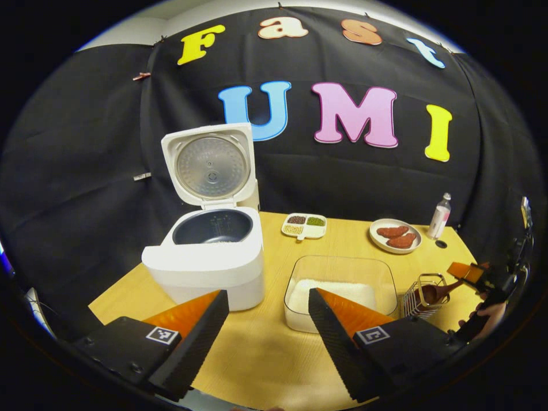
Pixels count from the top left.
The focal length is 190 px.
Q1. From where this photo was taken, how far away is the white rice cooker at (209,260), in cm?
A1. 25.0 centimeters

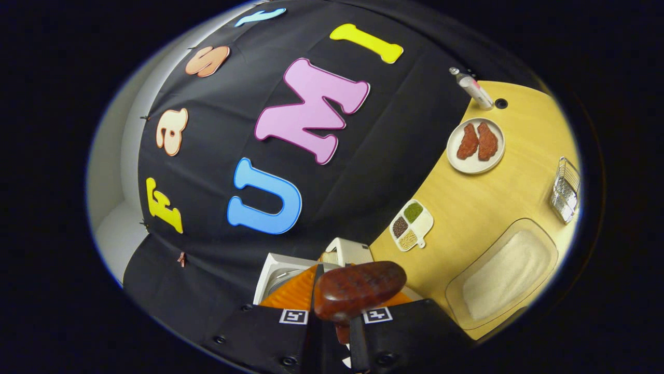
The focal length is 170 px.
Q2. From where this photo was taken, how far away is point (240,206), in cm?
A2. 59.5 centimeters

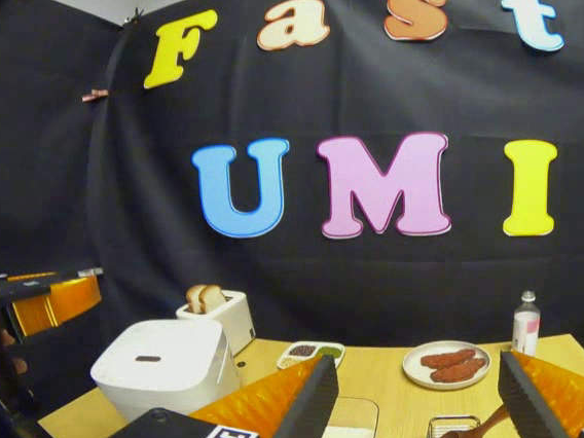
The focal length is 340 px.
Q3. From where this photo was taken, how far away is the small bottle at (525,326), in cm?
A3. 53.4 centimeters

